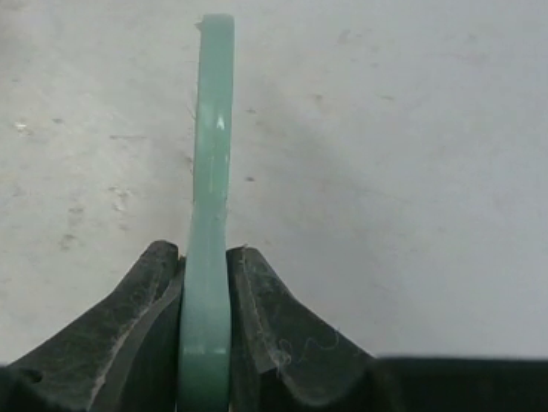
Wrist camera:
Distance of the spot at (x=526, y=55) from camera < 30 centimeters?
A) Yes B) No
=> B
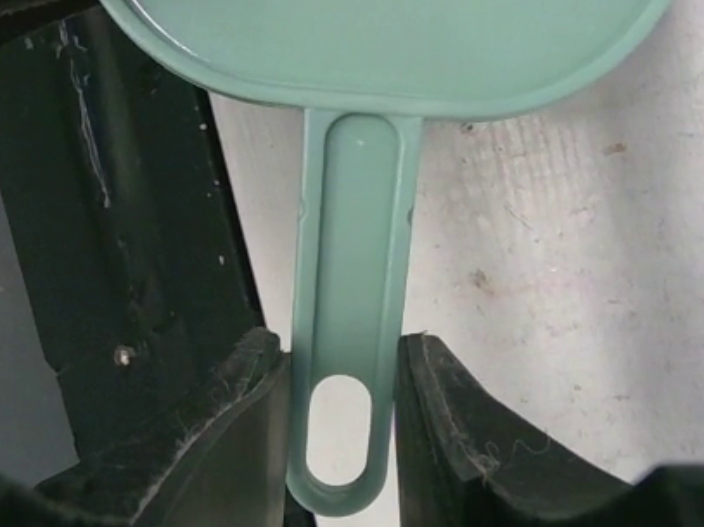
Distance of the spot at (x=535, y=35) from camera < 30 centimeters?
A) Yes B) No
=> A
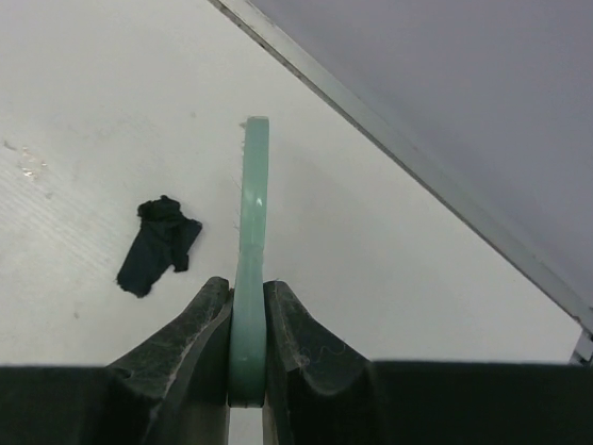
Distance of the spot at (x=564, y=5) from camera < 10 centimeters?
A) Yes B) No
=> B
